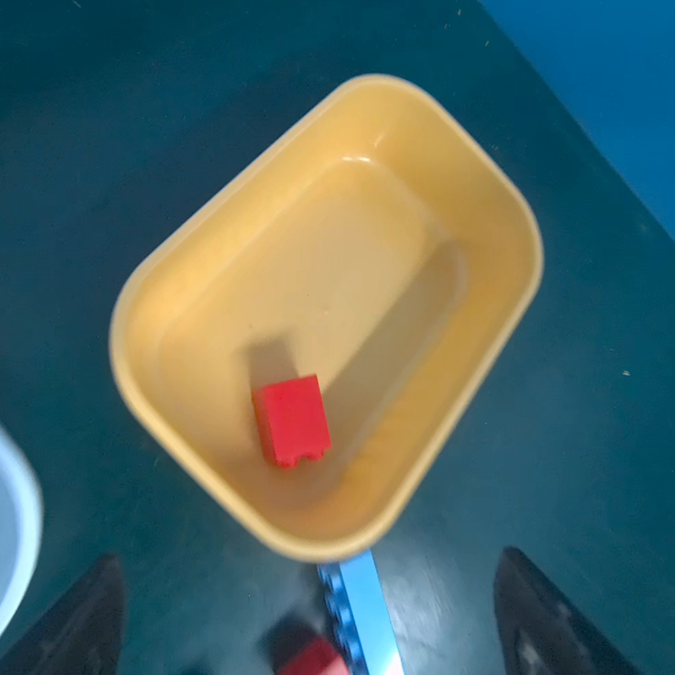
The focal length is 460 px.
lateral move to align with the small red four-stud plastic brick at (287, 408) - left by 12 mm
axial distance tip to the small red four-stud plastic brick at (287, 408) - 130 mm
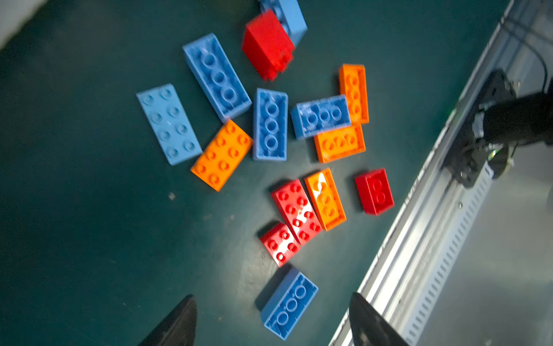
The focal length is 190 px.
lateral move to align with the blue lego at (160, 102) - left by 104 mm
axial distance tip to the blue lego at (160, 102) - 128 mm
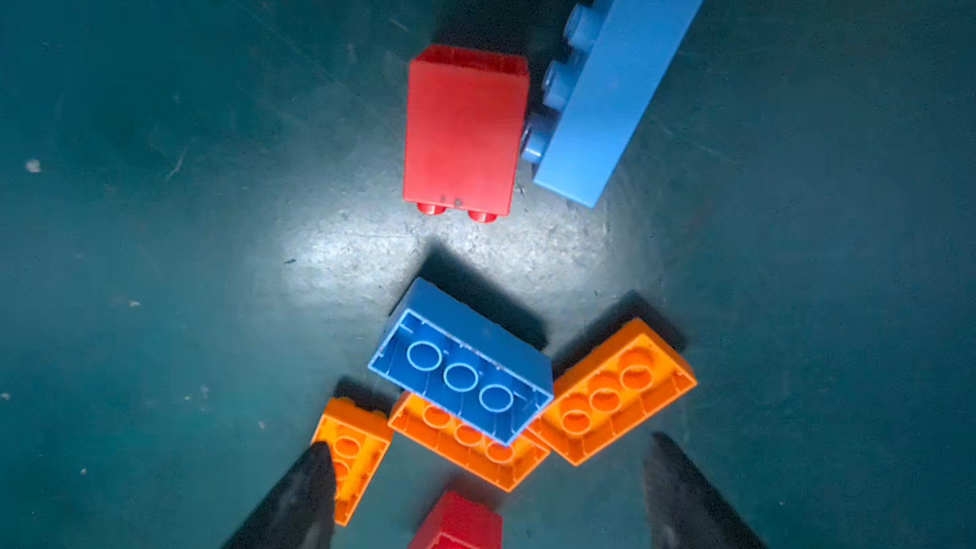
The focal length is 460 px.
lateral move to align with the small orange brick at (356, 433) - left by 53 mm
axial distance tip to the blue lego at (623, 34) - 57 mm
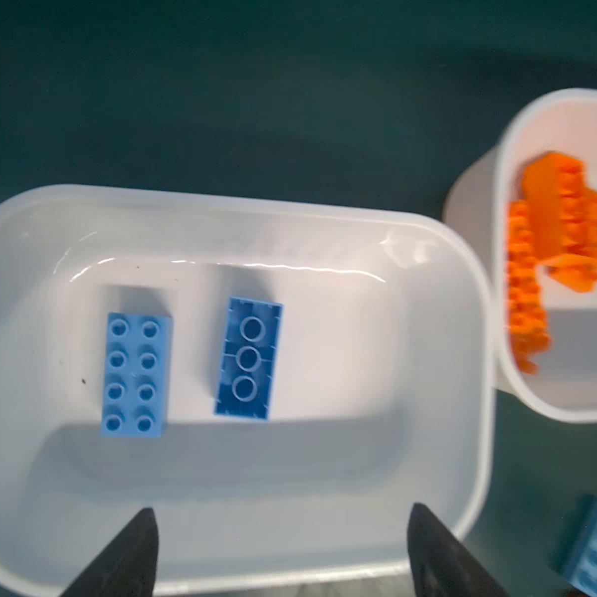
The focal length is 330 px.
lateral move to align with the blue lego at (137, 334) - left by 79 mm
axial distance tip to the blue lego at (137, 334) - 96 mm
